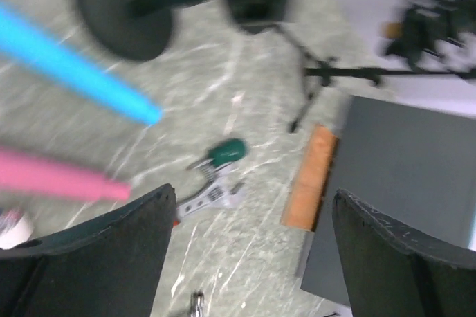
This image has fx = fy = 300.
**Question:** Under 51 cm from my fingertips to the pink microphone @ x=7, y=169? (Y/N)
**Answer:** Y

